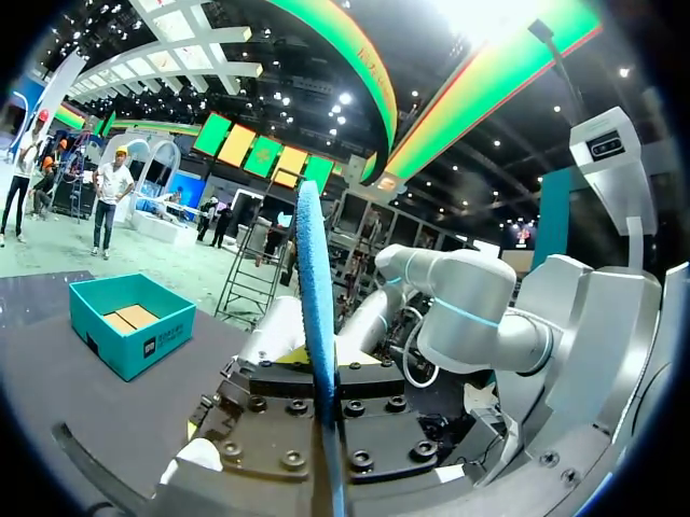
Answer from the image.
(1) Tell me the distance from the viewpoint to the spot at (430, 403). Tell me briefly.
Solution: It's 2.00m away.
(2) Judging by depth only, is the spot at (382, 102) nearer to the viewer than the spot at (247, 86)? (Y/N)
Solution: Y
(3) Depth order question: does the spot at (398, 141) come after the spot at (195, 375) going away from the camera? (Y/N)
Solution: Y
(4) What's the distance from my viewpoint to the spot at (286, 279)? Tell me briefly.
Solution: It's about 5.49m away.
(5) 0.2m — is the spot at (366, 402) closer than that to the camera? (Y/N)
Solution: Y
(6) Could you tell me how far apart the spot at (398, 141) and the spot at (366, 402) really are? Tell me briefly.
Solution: I'd say 6.20m.
